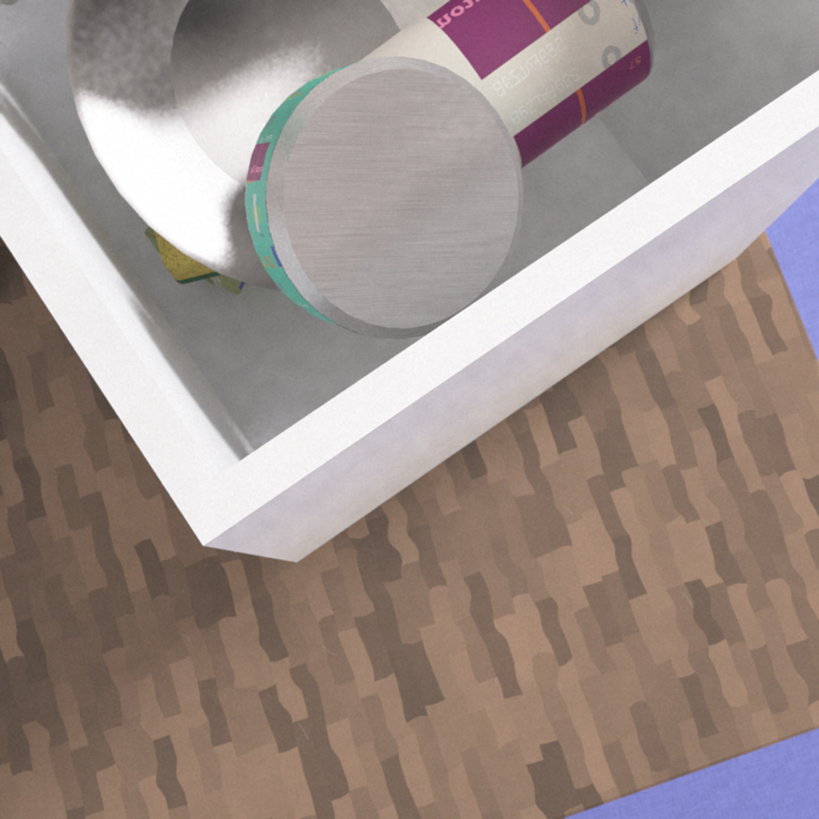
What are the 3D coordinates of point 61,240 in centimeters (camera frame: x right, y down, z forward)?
(-9.1, -4.4, 25.9)

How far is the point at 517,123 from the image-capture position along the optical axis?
34.4cm

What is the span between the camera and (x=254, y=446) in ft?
1.537

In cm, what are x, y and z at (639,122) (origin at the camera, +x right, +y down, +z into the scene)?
(10.8, -13.5, 46.4)

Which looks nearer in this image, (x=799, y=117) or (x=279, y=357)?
(x=799, y=117)

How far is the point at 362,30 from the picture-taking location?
1.332ft

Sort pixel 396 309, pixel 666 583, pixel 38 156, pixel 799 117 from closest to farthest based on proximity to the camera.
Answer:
pixel 799 117, pixel 396 309, pixel 38 156, pixel 666 583

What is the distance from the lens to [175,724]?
45.0 centimetres

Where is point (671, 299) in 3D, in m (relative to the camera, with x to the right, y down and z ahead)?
(0.123, -0.052, 0.464)

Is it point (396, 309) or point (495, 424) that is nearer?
point (396, 309)

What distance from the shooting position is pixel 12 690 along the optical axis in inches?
17.79

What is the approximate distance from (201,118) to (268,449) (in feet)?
0.616

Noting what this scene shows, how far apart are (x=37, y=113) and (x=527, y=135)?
0.277 m

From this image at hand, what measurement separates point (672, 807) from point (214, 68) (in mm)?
1123

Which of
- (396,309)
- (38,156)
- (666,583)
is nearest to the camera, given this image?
(396,309)

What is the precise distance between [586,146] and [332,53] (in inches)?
6.03

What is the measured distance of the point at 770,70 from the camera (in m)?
0.356

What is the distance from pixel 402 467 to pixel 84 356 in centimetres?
15.3

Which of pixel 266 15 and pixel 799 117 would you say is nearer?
pixel 799 117

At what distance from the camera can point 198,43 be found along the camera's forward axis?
38.4cm

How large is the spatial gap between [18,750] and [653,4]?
0.422m

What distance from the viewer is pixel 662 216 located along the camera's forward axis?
0.857ft

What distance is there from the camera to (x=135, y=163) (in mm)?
365
